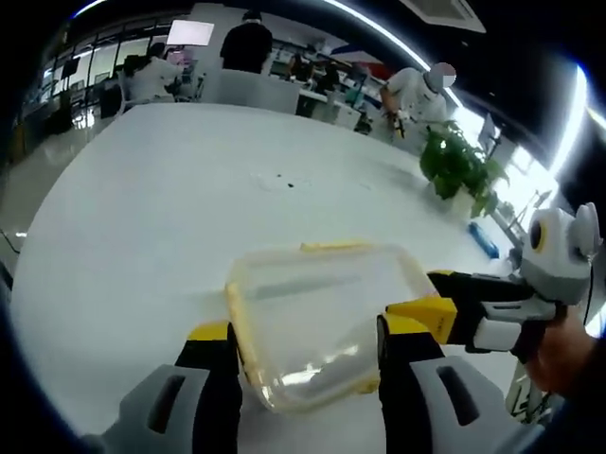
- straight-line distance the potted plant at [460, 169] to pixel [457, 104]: 592.2 centimeters.
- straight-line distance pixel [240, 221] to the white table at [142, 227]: 13.0 centimeters.
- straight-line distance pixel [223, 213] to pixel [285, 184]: 13.1 centimeters.
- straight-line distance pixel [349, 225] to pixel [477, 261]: 45.9 centimeters.
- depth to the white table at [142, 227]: 17.7 centimeters.
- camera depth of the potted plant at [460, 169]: 47.1 centimeters.
